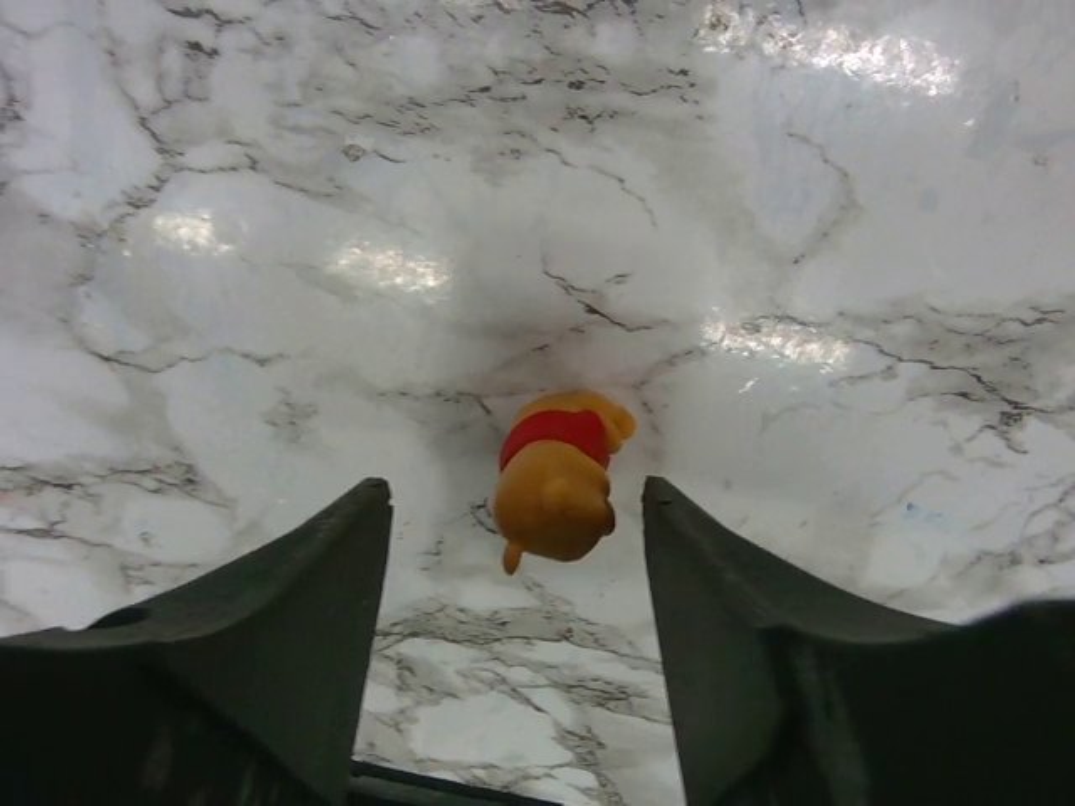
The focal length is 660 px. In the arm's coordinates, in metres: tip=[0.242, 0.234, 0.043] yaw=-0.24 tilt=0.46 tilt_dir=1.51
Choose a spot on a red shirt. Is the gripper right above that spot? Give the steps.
Red shirt: at (580, 429)
Going straight down, the gripper lands at: (515, 493)
Error right in the picture ≈ 0.014 m
Error up in the picture ≈ 0.013 m
Picture right, in the arm's axes = (cos(yaw), sin(yaw)) = (cos(-0.24), sin(-0.24)) = (0.971, -0.238)
Picture up, in the arm's axes = (-sin(yaw), cos(yaw)) = (0.238, 0.971)
Move = error right × picture right + error up × picture up = 0.014 × (0.971, -0.238) + 0.013 × (0.238, 0.971) = (0.017, 0.009) m
New position = tip + move = (0.242, 0.234) + (0.017, 0.009) = (0.259, 0.243) m
Distance to move = √(0.017² + 0.009²) = 0.019 m
Lined up (within 0.02 m)? 0.019 < 0.02, so yes
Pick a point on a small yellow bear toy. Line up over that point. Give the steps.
Small yellow bear toy: at (555, 512)
Going straight down, the gripper lands at: (515, 493)
Error right in the picture ≈ 0.010 m
Error up in the picture ≈ 0.005 m (measured in the arm's xy plane; from this camera angle, the point appears below the landing spot)
Picture right, in the arm's axes = (cos(yaw), sin(yaw)) = (cos(-0.24), sin(-0.24)) = (0.971, -0.238)
Picture up, in the arm's axes = (-sin(yaw), cos(yaw)) = (0.238, 0.971)
Move = error right × picture right + error up × picture up = 0.010 × (0.971, -0.238) + 0.005 × (0.238, 0.971) = (0.011, 0.002) m
New position = tip + move = (0.242, 0.234) + (0.011, 0.002) = (0.253, 0.236) m
Distance to move = √(0.011² + 0.002²) = 0.011 m
Lined up before the move (within 0.02 m)? 0.011 < 0.02, so yes
